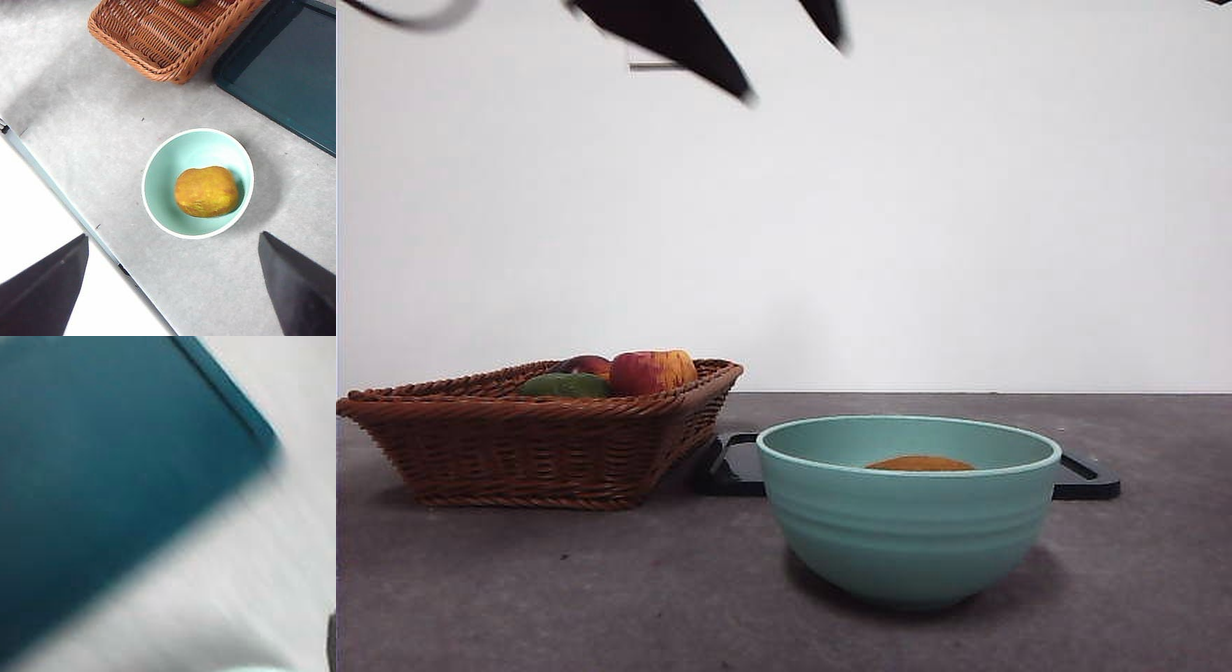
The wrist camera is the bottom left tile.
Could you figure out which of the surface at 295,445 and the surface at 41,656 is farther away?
surface at 295,445
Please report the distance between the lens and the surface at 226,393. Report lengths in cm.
43
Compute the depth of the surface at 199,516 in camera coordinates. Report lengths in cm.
40
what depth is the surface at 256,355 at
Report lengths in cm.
46
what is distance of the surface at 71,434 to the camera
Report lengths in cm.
40
